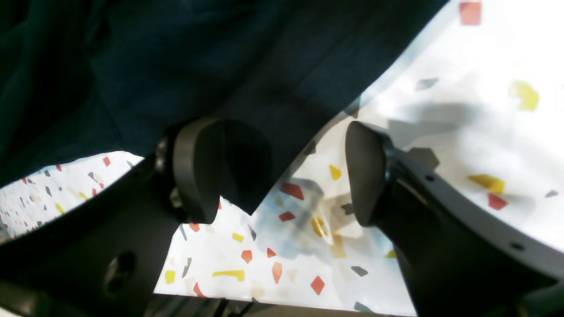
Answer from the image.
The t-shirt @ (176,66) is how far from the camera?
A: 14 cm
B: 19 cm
A
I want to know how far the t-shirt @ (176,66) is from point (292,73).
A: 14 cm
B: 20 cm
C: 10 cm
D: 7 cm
D
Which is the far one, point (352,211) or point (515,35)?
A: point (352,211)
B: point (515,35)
A
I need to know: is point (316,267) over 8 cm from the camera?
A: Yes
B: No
A
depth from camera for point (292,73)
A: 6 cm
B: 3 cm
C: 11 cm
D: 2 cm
C
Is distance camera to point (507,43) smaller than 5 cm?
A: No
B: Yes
A
